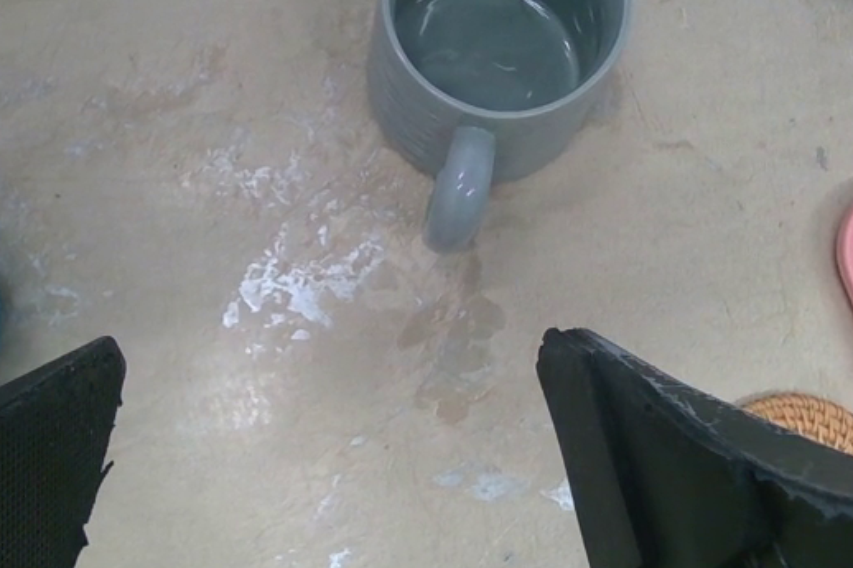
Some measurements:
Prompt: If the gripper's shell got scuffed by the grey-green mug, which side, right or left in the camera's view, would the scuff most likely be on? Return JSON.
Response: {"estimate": "right"}

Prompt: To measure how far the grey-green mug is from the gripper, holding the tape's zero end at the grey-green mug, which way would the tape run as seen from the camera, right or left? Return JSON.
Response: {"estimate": "left"}

